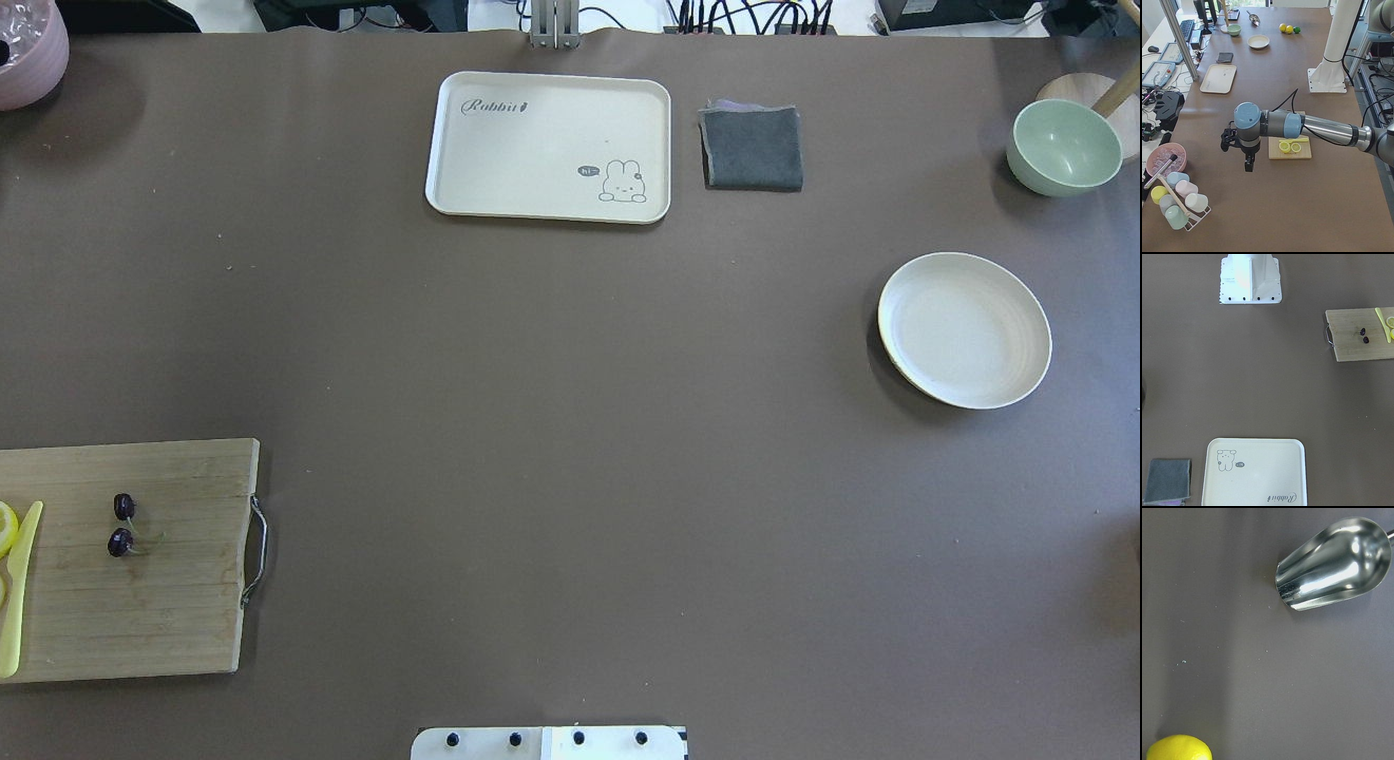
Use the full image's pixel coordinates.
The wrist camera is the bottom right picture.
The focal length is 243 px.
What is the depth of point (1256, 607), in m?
0.344
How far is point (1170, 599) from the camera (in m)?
0.341
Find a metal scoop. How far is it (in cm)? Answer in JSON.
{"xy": [1336, 563], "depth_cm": 31.6}
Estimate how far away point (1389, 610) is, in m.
0.347
